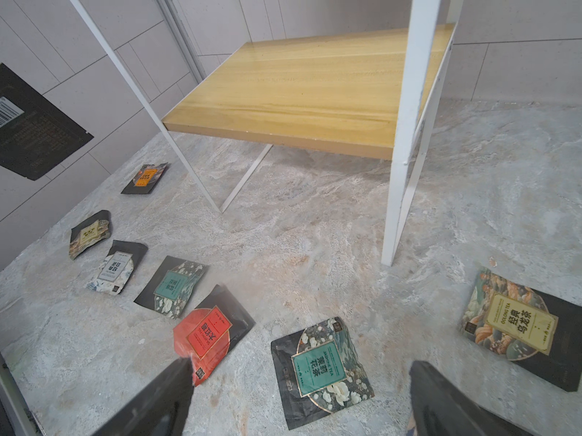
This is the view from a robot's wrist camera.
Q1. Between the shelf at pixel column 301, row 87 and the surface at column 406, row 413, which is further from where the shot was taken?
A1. The shelf at pixel column 301, row 87.

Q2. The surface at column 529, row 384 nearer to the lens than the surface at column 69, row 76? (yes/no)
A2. Yes.

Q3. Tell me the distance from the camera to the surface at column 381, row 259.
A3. 306 mm.

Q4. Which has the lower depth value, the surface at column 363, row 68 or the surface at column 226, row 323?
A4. The surface at column 363, row 68.

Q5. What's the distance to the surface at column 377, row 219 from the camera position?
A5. 343 mm.

